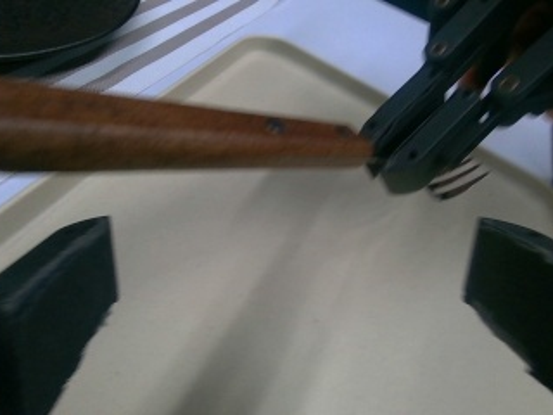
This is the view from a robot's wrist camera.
Input: Pixel [533, 274] — depth in m?
Output: About 0.075m.
Input: Distance from pixel [330, 268] to pixel [533, 274] in m?
Output: About 0.119m.
Input: Is pixel [517, 184] nearer to the camera than pixel [330, 268], or the other way round?
Output: Pixel [330, 268].
Input: Out of pixel [534, 211] and pixel [353, 31], which is closer in?
Output: Pixel [534, 211].
Input: What depth does the camera see pixel [469, 204] at in m?
Output: About 0.260m.
Input: Compute the norm of the vector from pixel [534, 211] to pixel [225, 201]. Report lengths in m.
Output: About 0.224m.
Input: What's the depth to pixel [225, 201] in m?
Output: About 0.194m.
